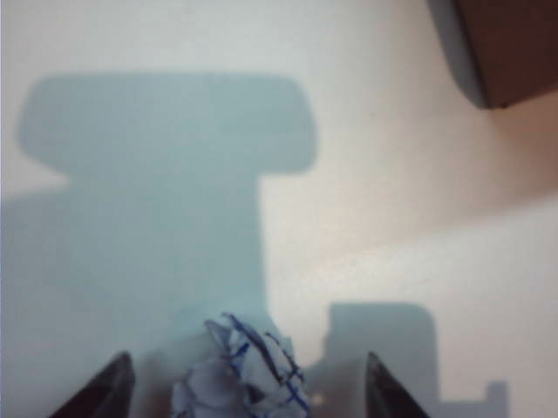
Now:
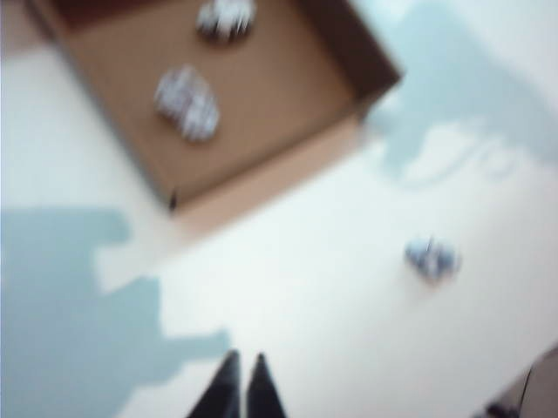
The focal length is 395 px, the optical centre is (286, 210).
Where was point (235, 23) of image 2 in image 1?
out of view
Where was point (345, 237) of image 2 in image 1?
out of view
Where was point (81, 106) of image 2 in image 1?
out of view
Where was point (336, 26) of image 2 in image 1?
out of view
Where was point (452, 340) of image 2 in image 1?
out of view
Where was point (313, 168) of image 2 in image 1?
out of view
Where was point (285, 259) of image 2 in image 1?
out of view
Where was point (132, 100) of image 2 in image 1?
out of view
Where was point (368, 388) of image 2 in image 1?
out of view
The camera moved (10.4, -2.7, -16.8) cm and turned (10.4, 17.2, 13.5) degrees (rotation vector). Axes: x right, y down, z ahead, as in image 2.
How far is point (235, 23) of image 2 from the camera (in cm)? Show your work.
Same point in image 1: out of view, so can't triangulate
Depth by eye ≈ 32.9 cm
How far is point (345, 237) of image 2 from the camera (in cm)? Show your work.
Same point in image 1: out of view, so can't triangulate
Depth by eye ≈ 33.8 cm
